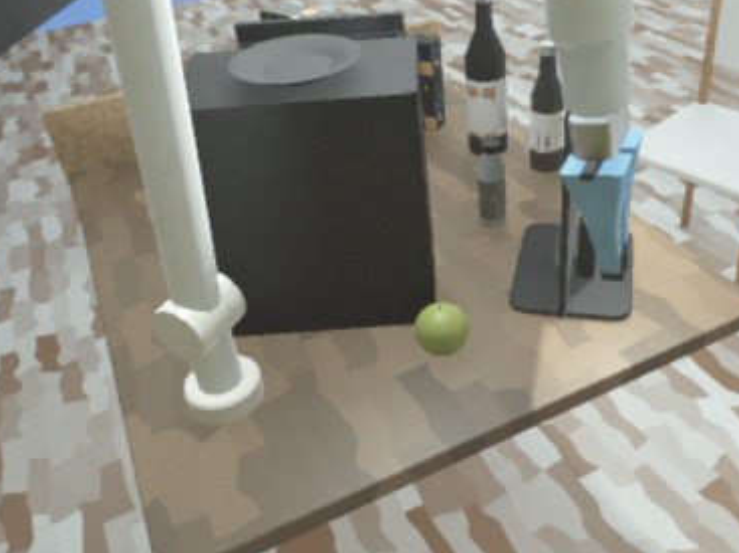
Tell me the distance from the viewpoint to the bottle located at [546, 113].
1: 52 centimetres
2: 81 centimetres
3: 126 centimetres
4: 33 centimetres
3
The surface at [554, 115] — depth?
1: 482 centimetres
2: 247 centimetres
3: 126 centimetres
3
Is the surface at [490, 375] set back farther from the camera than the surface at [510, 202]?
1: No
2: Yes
1
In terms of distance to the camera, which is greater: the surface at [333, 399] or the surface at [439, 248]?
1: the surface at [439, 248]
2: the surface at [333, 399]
1
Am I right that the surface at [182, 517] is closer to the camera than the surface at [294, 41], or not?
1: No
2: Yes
2
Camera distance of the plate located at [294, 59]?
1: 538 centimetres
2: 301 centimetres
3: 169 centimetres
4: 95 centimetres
4
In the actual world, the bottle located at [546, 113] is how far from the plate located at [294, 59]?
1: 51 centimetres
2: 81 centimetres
1
